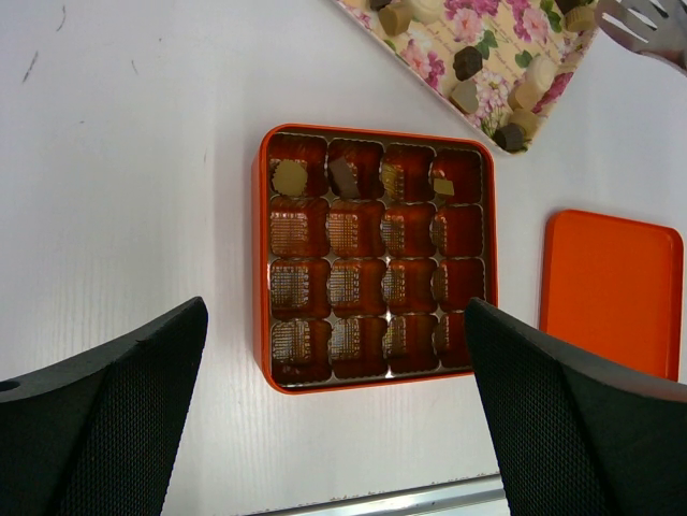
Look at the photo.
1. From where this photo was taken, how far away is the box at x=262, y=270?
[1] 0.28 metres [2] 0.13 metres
[1] 0.28 metres
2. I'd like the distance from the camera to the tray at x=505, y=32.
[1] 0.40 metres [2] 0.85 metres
[1] 0.40 metres
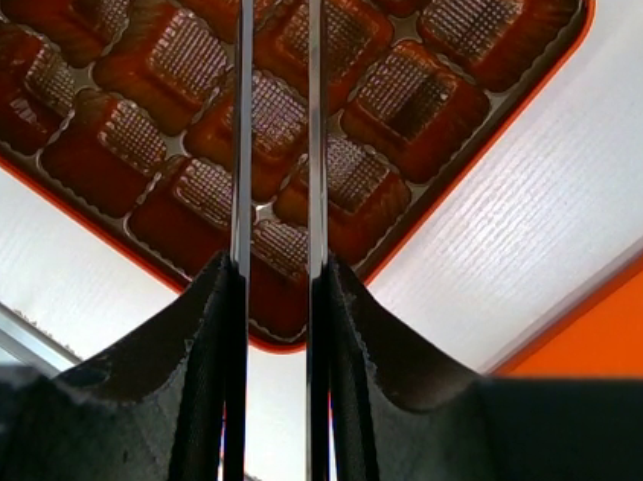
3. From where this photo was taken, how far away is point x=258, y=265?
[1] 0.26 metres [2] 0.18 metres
[1] 0.26 metres
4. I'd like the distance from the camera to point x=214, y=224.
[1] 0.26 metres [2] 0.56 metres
[1] 0.26 metres
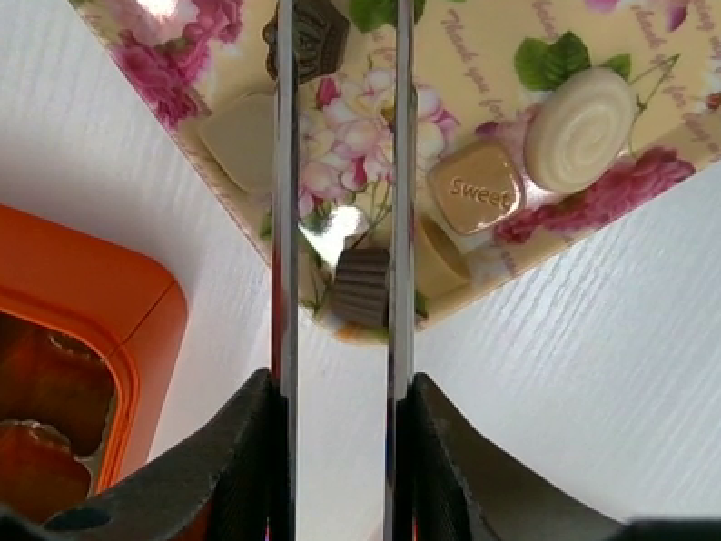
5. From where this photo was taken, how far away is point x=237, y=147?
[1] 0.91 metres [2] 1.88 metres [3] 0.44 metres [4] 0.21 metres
[4] 0.21 metres
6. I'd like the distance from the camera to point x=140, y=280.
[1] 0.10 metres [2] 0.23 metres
[2] 0.23 metres
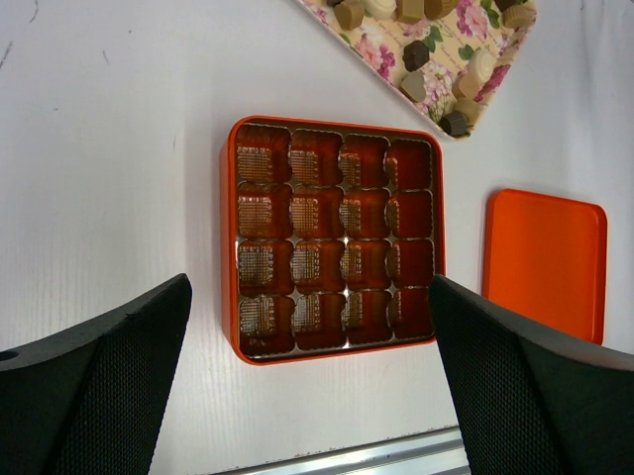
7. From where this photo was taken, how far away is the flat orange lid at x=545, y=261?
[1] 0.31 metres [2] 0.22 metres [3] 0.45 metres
[3] 0.45 metres
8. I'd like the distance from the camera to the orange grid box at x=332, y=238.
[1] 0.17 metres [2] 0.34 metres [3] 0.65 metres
[2] 0.34 metres
